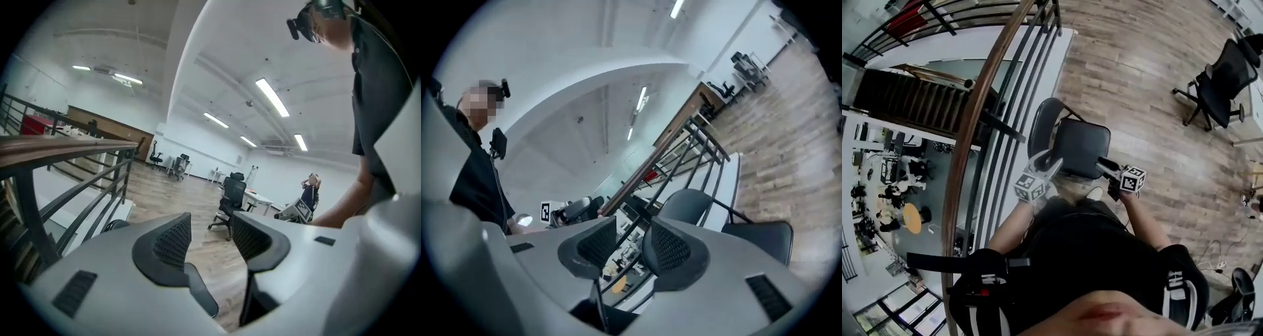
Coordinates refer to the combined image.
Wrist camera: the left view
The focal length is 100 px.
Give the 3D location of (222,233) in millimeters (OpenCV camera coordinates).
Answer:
(218, 1194, 1541)

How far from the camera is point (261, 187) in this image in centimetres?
538.5

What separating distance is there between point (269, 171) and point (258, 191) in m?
1.378

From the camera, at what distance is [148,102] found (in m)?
3.788

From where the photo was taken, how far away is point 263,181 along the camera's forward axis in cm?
542.3

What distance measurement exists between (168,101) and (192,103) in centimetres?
222.7

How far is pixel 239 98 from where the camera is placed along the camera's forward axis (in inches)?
118.30

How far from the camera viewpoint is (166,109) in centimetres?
259.4

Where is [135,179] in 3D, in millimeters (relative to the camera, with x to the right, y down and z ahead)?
(-1967, 381, 2229)

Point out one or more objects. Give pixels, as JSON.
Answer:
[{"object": "office chair", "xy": [231, 197]}]

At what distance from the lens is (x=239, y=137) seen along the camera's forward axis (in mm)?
6089

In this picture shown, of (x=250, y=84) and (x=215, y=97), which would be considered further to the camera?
(x=215, y=97)

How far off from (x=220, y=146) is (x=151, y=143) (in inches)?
149.95

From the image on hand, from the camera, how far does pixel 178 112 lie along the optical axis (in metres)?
4.500

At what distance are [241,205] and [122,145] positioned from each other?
2.098m

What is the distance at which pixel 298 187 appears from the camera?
378.5cm

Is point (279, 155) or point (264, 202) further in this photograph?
point (279, 155)

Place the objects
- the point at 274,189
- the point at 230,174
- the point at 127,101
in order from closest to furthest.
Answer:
1. the point at 230,174
2. the point at 127,101
3. the point at 274,189
